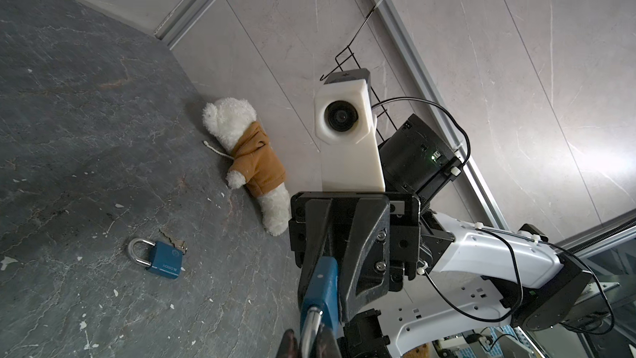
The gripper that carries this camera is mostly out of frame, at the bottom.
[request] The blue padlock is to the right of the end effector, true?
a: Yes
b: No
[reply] b
